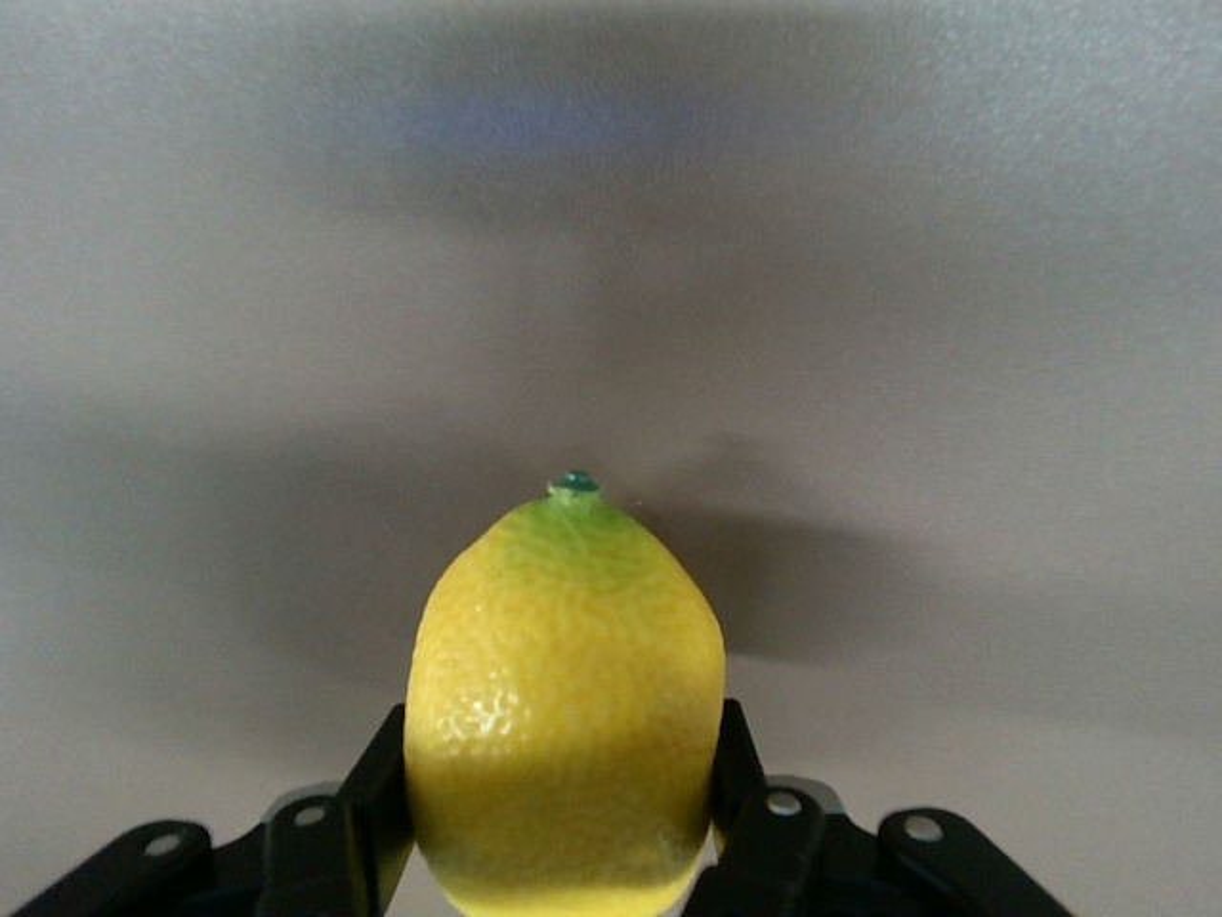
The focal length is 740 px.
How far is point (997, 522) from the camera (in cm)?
15.2
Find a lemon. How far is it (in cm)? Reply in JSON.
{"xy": [566, 682], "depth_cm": 12.0}
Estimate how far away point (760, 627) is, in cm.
17.8
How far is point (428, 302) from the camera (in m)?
0.16
